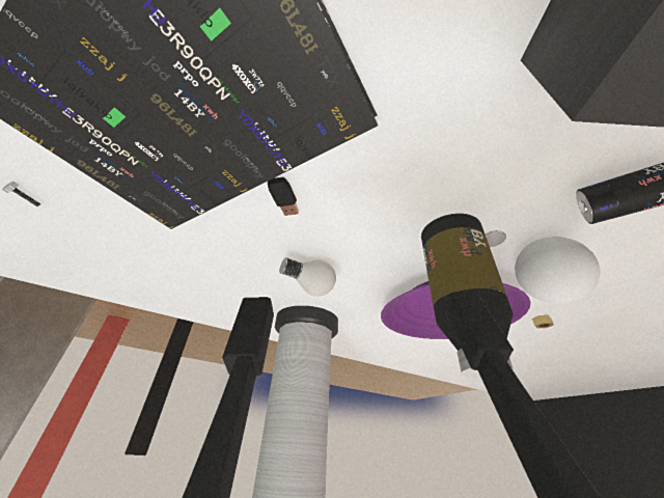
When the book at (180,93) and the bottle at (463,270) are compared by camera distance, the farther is the bottle.
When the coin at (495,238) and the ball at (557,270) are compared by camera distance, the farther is the coin.
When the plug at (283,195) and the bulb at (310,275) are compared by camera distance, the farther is the bulb.
